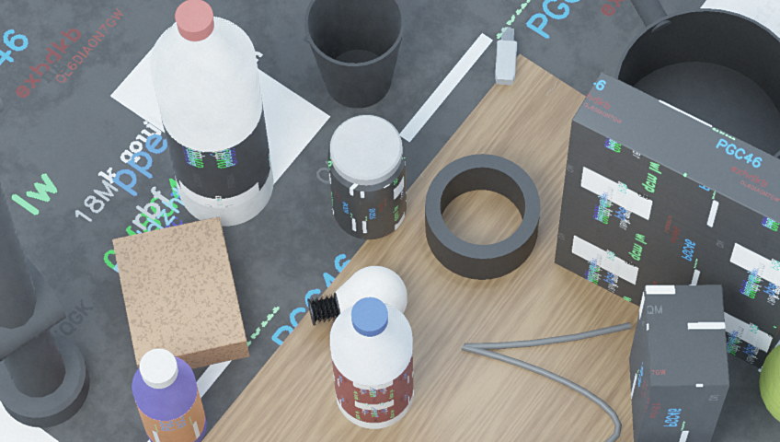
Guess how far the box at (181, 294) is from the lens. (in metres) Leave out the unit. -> 2.03
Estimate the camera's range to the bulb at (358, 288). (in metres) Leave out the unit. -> 2.01
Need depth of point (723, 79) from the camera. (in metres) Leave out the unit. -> 2.14
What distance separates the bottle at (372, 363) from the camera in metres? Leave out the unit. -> 1.88
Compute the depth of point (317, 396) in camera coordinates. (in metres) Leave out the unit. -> 2.02
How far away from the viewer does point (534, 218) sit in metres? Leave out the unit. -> 2.04
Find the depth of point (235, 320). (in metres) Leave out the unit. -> 2.01
